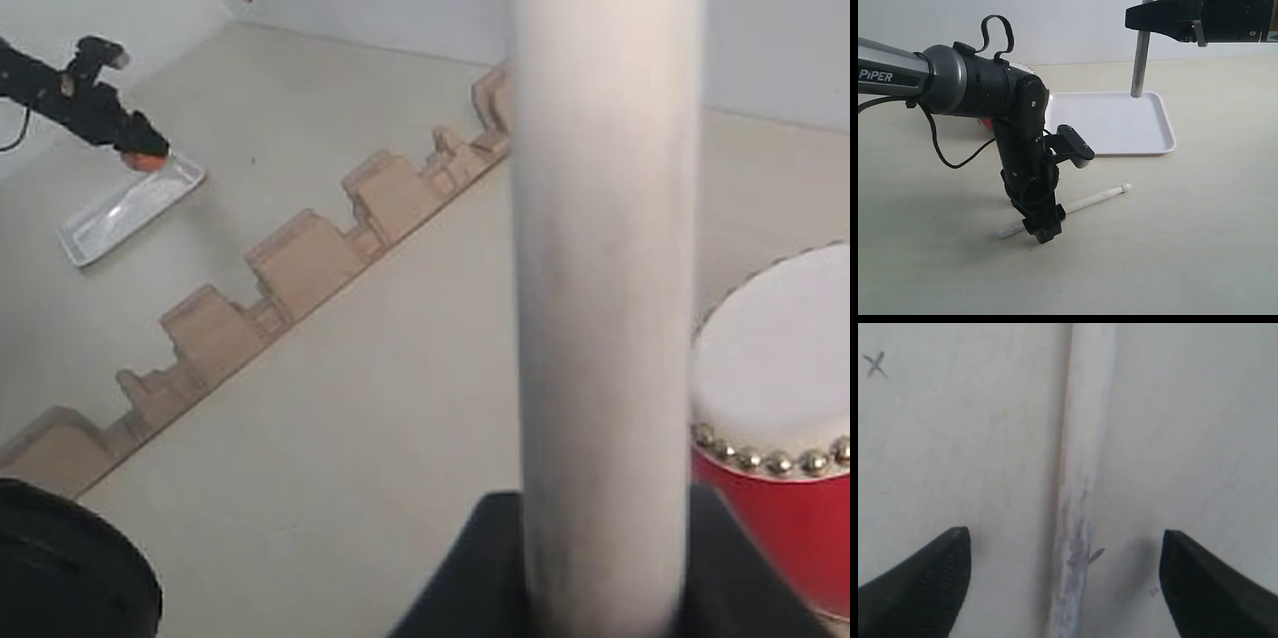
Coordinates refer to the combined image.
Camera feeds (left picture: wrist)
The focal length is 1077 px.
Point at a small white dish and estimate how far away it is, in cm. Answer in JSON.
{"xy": [123, 204], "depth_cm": 134.1}
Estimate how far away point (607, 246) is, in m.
0.07
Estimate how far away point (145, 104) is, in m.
1.71
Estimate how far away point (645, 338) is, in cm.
7.7
